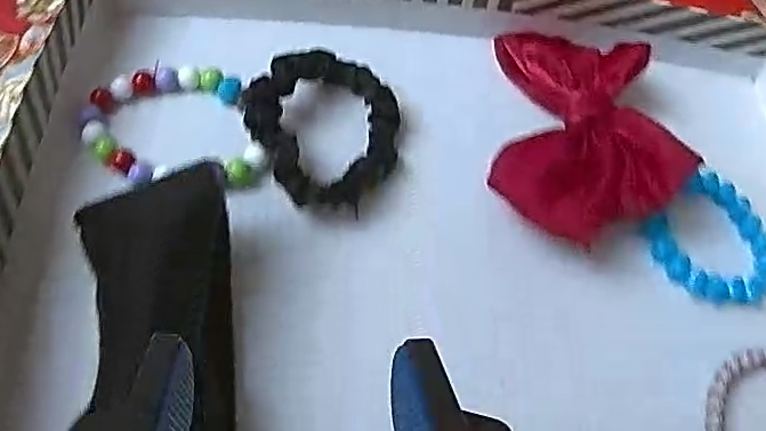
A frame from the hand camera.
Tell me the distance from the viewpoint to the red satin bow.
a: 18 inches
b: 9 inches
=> b
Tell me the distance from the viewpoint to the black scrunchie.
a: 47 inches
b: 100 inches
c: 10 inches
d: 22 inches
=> c
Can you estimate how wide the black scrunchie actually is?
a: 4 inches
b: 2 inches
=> b
